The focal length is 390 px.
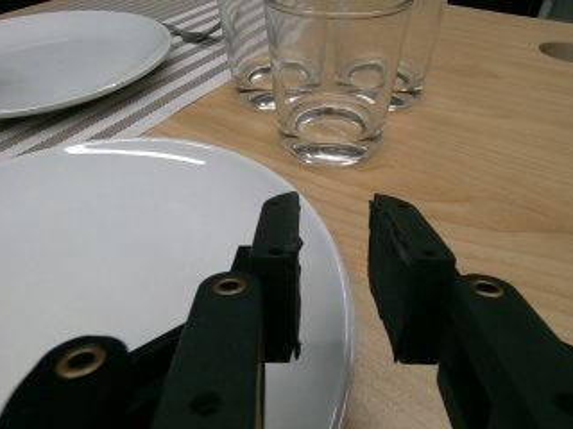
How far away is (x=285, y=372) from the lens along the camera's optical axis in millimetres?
127

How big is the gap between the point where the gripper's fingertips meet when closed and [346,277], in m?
0.033

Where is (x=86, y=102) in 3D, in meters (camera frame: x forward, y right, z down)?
(0.286, -0.144, -0.081)

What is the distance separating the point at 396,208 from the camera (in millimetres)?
94

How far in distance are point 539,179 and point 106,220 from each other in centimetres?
22.8

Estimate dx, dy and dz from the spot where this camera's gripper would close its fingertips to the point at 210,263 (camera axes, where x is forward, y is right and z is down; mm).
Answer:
(55, -46, 14)

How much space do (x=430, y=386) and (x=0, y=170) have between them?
0.688ft

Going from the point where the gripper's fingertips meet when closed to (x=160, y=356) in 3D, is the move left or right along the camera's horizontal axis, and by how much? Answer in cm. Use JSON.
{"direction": "left", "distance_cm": 3.5}

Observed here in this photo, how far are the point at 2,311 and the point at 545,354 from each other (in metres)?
0.181

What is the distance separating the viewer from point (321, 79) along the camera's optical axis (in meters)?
0.185

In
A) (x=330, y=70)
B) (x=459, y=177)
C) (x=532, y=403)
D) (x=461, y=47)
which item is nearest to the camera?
(x=532, y=403)

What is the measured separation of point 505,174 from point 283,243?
18.6cm

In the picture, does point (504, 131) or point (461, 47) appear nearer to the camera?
point (504, 131)

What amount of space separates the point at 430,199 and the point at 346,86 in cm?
7.3

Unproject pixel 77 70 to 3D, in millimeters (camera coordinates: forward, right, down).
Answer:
(316, -166, -115)

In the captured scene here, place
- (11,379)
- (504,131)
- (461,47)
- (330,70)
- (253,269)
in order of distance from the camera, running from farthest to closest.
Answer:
(461,47) > (504,131) > (330,70) > (11,379) > (253,269)

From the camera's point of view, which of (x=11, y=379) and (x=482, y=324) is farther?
(x=11, y=379)

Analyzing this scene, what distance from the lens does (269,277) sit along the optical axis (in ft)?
0.245

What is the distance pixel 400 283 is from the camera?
0.079 meters

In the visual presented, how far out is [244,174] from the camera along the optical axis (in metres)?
0.186

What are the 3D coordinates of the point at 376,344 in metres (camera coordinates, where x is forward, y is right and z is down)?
(0.144, 0.034, 0.048)

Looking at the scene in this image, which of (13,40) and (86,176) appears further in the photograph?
(13,40)

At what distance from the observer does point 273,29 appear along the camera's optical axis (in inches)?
7.28

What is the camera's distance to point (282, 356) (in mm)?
79

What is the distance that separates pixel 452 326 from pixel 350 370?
5.1 centimetres

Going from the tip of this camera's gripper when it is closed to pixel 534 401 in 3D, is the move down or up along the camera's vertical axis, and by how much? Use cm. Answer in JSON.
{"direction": "down", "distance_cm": 1.6}

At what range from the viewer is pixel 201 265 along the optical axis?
6.56 inches
